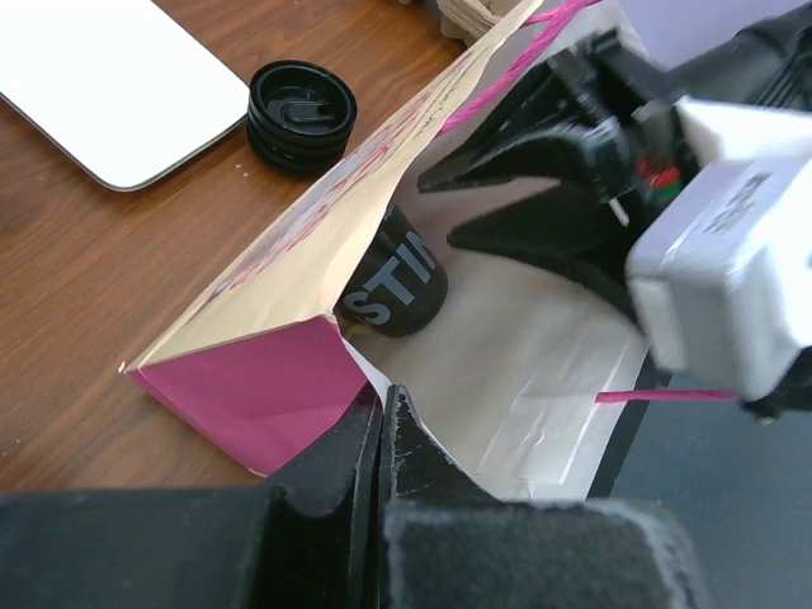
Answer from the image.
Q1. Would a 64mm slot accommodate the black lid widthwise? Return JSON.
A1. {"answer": false}

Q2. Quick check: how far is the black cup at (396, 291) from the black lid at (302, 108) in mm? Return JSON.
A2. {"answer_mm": 215}

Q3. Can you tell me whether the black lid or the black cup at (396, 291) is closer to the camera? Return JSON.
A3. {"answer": "black cup"}

